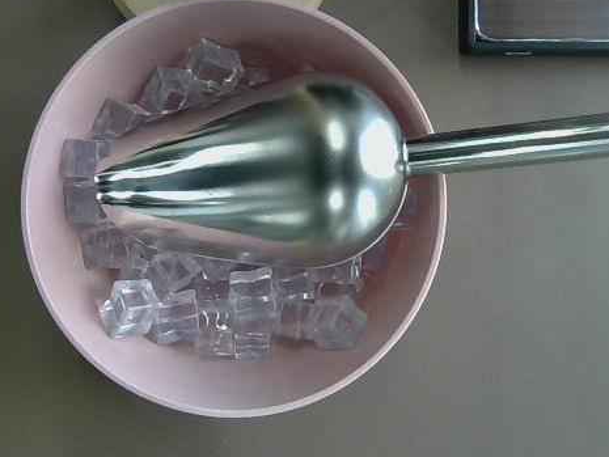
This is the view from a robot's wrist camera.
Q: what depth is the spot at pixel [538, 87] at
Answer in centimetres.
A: 39.2cm.
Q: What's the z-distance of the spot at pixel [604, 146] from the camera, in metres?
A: 0.259m.
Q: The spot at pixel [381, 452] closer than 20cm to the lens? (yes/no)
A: No.
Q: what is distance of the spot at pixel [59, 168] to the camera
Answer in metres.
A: 0.298m.
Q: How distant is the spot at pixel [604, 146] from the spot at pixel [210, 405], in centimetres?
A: 20.7cm.
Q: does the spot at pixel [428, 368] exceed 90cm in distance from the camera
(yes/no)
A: No.
